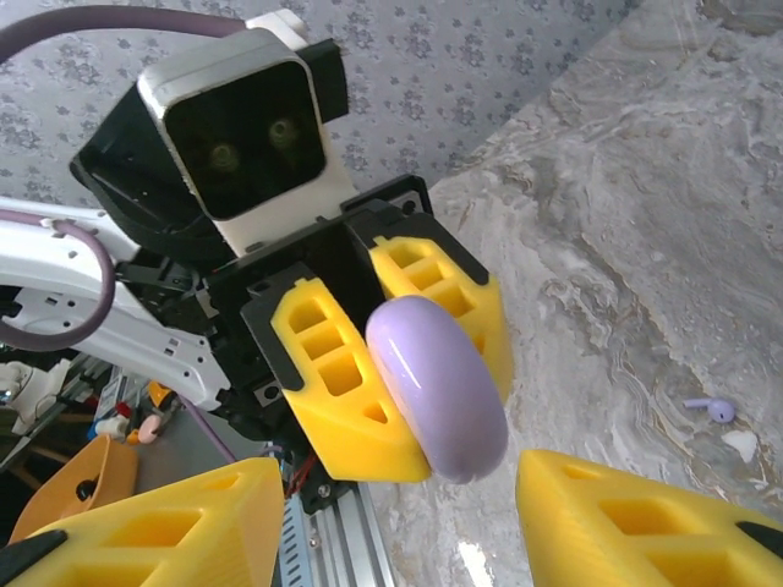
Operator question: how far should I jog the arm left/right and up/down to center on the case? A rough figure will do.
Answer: 0.01 meters to the right, 0.01 meters up
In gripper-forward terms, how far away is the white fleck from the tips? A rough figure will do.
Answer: 0.18 meters
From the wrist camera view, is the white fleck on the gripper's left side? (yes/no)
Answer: No
